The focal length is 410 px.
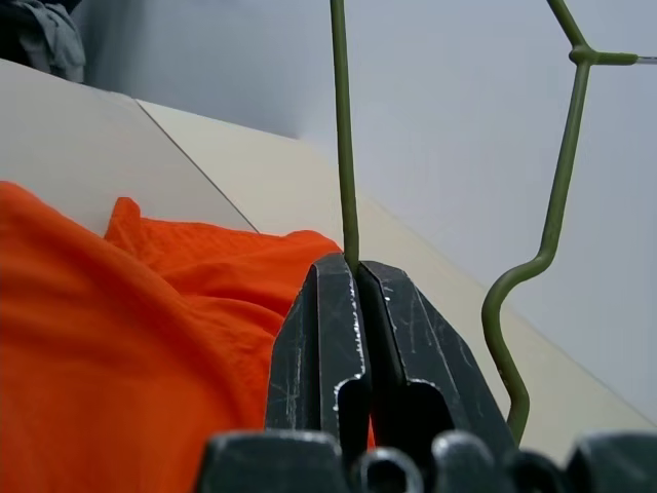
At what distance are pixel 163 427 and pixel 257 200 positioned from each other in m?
0.333

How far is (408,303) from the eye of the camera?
0.231 feet

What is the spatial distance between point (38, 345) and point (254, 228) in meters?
0.250

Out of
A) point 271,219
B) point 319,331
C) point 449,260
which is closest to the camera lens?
point 319,331

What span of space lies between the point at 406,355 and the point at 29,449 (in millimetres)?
175

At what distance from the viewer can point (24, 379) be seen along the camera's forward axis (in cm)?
18.4

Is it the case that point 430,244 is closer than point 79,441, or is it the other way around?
point 79,441

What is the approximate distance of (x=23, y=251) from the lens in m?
0.236

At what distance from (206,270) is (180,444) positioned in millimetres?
128

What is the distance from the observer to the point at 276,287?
30.2 cm

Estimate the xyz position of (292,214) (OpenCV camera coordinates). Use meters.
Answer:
(-0.039, -0.039, 0.499)

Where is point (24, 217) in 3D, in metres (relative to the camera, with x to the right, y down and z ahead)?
(-0.178, -0.017, 0.237)

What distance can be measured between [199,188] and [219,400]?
0.300m

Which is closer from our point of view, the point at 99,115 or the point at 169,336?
the point at 169,336

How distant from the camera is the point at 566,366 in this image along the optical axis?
0.559 meters

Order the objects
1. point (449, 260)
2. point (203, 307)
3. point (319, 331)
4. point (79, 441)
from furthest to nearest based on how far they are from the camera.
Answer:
1. point (449, 260)
2. point (203, 307)
3. point (79, 441)
4. point (319, 331)

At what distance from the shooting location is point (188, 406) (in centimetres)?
20.2

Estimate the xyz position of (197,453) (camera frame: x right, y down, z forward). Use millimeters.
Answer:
(-57, 94, 182)

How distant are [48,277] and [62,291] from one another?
13 mm

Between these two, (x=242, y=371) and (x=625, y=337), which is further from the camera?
(x=625, y=337)

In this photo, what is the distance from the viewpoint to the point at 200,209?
0.418 m

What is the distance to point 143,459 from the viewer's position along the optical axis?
17.3cm

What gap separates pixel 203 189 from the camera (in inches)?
18.09
